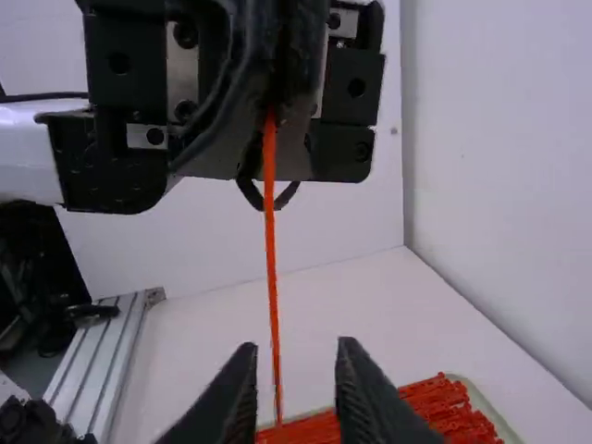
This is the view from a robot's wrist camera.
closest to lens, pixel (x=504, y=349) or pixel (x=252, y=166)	pixel (x=252, y=166)
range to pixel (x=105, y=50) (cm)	11
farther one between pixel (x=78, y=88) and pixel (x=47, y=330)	pixel (x=47, y=330)
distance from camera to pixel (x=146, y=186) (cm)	20
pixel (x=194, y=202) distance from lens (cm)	79
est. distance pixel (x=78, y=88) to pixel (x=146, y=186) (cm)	61
